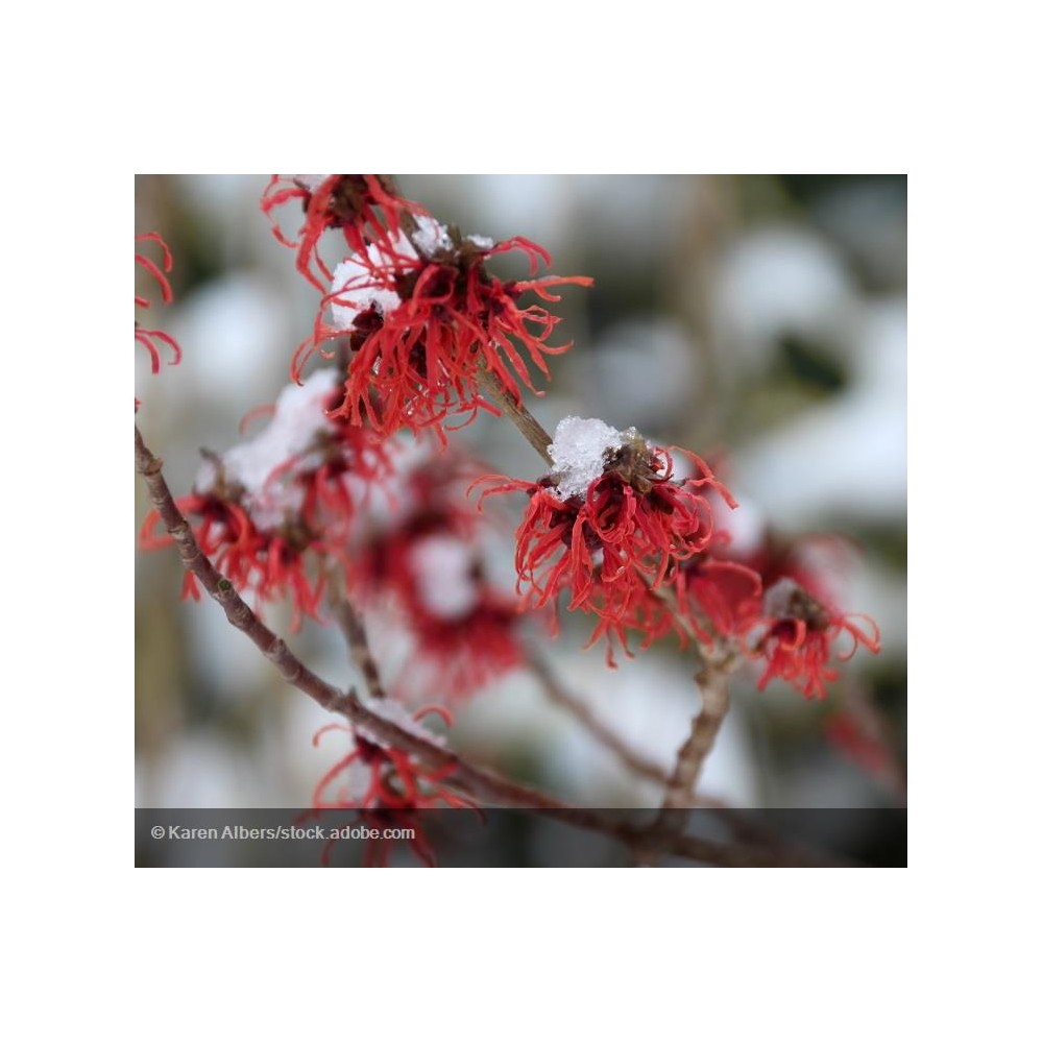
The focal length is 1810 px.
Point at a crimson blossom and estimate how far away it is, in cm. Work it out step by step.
Pixel: (433, 325)
Edges: (293, 363), (591, 284)
Apparent size = √((591 − 293)² + (363 − 284)²) = 308 px
Physical size ≈ 3.6 cm
Distance from the camera = focal length × physical size / apparent size = 1810 × 3.6 / 308 = 21.2 cm
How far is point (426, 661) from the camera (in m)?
0.282
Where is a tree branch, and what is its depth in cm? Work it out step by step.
Pixel: (385, 727)
Edges: (135, 461), (776, 863)
Apparent size = √((776 − 135)² + (863 − 461)²) = 757 px
Physical size ≈ 9.6 cm
Distance from the camera = focal length × physical size / apparent size = 1810 × 9.6 / 757 = 23.0 cm
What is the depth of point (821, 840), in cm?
27.5
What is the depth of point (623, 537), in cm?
20.9
